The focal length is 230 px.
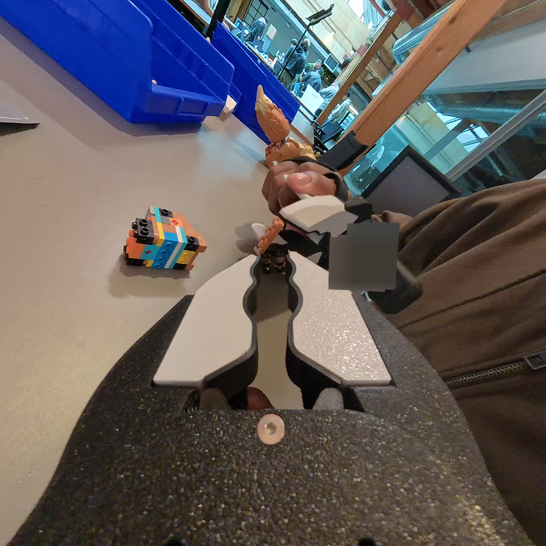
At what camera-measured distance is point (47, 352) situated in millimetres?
114

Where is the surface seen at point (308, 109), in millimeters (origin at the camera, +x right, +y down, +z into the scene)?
(781, -3552, 4972)

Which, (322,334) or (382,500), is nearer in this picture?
(382,500)

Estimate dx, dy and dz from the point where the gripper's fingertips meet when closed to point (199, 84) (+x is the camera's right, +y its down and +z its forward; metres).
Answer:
(-0.128, -0.321, 0.258)

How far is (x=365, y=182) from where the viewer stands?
426.4 centimetres

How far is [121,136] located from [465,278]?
408 millimetres

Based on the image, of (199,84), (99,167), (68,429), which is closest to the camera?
(68,429)

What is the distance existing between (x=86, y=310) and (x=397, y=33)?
6.867m

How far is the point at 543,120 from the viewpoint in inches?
96.32

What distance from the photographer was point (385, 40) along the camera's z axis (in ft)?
14.170

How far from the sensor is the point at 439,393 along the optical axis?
0.060 meters

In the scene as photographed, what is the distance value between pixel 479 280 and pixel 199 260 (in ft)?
0.929

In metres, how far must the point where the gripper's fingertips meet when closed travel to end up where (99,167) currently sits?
0.189

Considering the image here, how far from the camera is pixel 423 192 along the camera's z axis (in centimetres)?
81.9

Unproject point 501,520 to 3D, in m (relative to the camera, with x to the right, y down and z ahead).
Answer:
(0.041, 0.044, 0.041)

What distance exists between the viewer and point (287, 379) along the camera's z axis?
0.637ft

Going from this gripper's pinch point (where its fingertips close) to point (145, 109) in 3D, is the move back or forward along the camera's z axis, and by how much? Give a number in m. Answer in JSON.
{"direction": "forward", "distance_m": 0.119}

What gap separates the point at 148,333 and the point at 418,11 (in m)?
6.626

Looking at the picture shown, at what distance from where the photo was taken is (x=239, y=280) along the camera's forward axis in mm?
103

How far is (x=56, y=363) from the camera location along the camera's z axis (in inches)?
4.47

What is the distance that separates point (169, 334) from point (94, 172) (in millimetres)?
203

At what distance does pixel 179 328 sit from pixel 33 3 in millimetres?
392

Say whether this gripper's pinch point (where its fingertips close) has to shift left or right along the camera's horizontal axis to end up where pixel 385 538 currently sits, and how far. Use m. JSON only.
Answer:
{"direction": "right", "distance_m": 0.019}

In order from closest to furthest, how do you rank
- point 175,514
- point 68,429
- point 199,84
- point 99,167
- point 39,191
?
point 175,514 < point 68,429 < point 39,191 < point 99,167 < point 199,84

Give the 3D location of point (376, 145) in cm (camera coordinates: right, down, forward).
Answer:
(195.8, -242.2, 435.0)

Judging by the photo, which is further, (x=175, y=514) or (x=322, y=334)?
(x=322, y=334)

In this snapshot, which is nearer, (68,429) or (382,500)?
(382,500)
